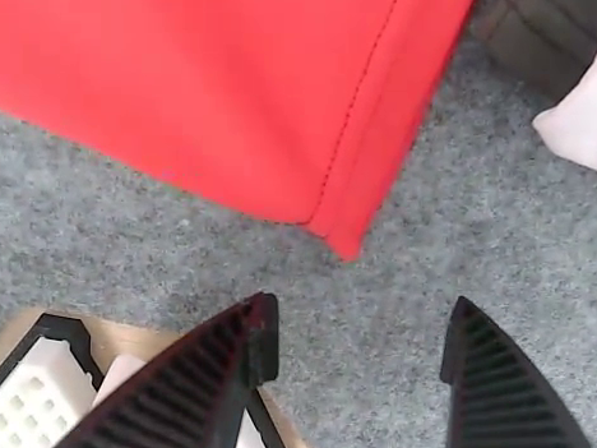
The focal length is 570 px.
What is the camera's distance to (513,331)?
19.1 cm

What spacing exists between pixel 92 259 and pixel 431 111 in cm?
11.6

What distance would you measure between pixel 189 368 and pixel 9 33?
10.7 cm

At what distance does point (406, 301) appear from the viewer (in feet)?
0.62

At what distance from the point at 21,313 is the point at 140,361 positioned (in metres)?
0.04

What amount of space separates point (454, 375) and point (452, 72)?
3.38 inches

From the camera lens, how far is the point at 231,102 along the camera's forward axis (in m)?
0.16

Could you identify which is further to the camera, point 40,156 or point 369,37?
point 40,156

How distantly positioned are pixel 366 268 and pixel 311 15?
7.9 centimetres

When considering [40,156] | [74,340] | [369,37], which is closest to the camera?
[369,37]

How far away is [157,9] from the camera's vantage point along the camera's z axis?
0.15 meters

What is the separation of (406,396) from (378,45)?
0.12 meters

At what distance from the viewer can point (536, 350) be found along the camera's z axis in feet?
0.63

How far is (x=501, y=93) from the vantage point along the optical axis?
0.16 metres

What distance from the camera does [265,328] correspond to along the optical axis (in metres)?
0.12

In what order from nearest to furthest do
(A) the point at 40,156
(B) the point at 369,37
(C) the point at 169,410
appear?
(C) the point at 169,410 → (B) the point at 369,37 → (A) the point at 40,156

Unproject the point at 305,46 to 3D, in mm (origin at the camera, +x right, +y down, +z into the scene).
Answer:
(2, -47, 152)

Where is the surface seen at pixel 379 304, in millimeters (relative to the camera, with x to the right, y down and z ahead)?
(27, 27, 189)

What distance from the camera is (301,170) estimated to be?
0.17 m

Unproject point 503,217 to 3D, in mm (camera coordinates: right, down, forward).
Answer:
(62, -2, 174)

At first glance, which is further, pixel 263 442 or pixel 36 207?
pixel 263 442

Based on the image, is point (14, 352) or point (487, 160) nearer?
point (487, 160)

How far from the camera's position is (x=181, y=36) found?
15.2 centimetres
